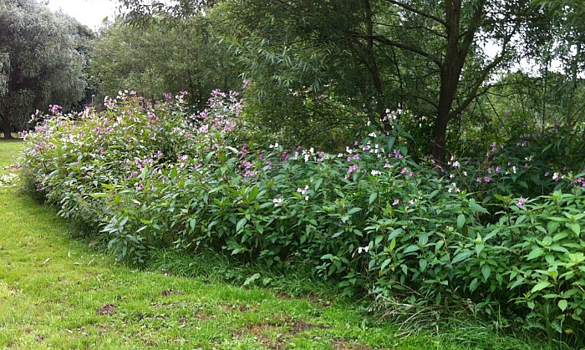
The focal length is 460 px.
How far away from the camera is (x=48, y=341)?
8.24ft

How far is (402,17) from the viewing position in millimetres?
5094

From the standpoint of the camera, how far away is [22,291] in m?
3.32

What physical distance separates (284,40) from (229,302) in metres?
2.32

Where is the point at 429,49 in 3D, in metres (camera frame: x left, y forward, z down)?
(-1.58, 5.23, -1.44)

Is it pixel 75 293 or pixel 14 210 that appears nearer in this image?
pixel 75 293

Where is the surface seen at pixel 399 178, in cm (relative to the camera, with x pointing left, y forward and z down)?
(-81, 347, 3)

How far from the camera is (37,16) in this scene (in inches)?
637

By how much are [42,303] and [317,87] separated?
2.63 meters

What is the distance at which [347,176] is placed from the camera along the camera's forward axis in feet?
11.2

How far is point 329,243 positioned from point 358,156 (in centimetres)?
82

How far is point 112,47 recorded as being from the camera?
15211 millimetres

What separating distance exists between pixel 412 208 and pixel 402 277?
477mm

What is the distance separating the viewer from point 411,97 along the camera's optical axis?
16.1 ft

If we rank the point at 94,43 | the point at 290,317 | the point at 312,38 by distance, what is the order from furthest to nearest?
the point at 94,43, the point at 312,38, the point at 290,317

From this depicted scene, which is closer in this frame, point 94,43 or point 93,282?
point 93,282

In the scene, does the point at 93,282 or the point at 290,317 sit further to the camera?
the point at 93,282

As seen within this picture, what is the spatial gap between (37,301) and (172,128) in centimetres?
346

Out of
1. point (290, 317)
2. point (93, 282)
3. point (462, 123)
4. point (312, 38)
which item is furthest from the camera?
point (462, 123)

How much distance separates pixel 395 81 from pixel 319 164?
196cm

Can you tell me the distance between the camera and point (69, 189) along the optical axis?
16.3 ft

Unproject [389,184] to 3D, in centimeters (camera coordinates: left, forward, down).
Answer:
(-66, 313, 6)

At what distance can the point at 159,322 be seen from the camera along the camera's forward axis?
9.00ft
